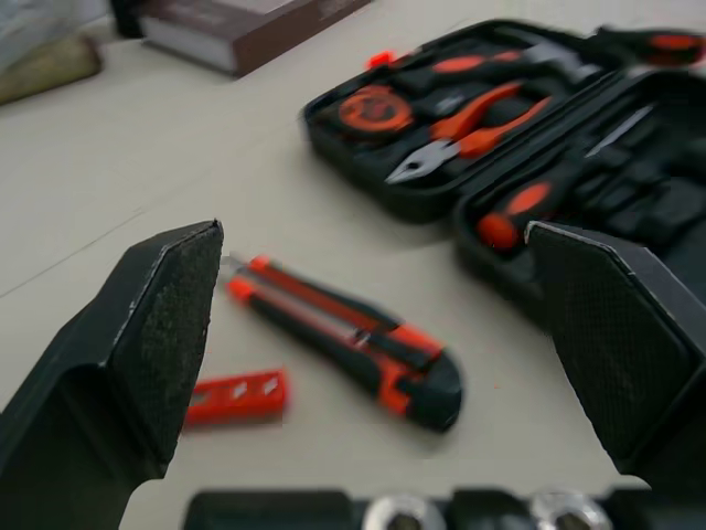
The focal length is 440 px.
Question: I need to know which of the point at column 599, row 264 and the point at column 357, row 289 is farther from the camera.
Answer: I'd go with the point at column 357, row 289.

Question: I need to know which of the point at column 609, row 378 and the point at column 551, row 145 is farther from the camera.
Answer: I'd go with the point at column 551, row 145.

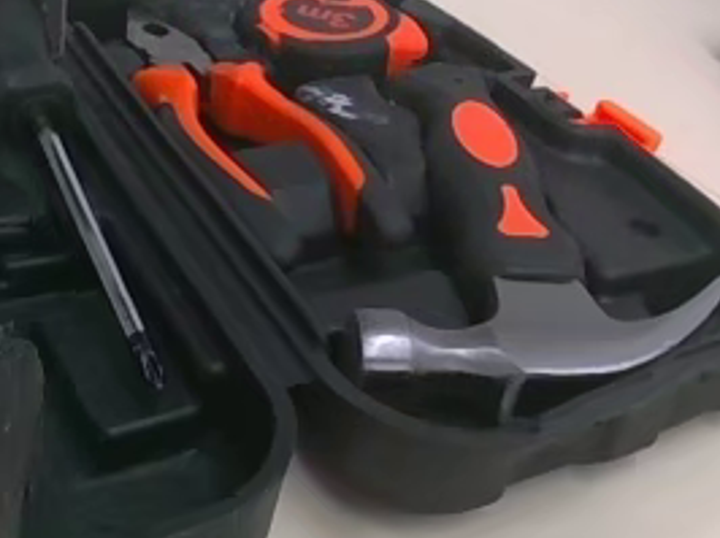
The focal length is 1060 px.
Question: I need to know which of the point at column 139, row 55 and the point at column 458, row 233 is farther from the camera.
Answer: I'd go with the point at column 139, row 55.

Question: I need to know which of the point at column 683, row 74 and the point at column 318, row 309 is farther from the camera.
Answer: I'd go with the point at column 683, row 74.

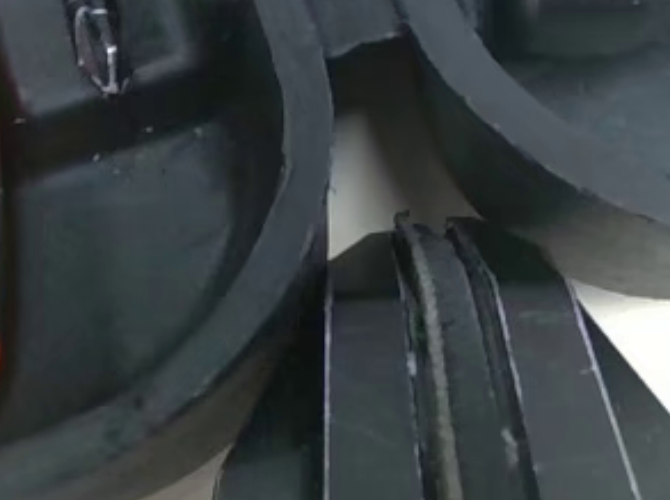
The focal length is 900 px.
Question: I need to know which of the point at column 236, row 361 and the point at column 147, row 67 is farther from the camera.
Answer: I'd go with the point at column 147, row 67.

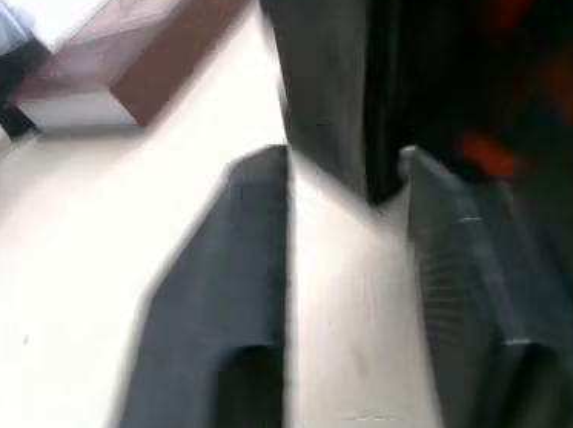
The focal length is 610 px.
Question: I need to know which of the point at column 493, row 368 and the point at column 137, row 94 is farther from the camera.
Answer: I'd go with the point at column 137, row 94.

